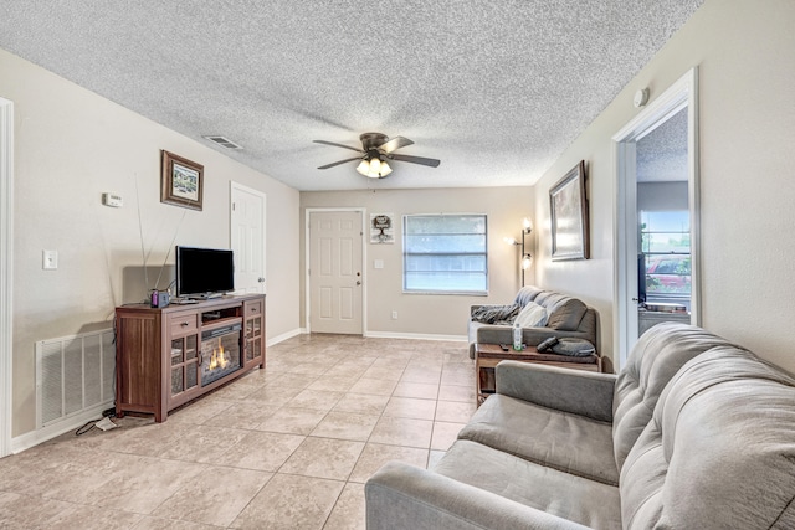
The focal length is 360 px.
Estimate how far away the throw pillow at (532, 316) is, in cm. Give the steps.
Endpoints: (515, 318), (547, 318)
Physical span ≈ 30.5 cm
Apparent span = 547 − 515 = 32 px
Distance = focal length × physical span ÷ apparent span = 360 × 30.5 ÷ 32 = 343.1 cm
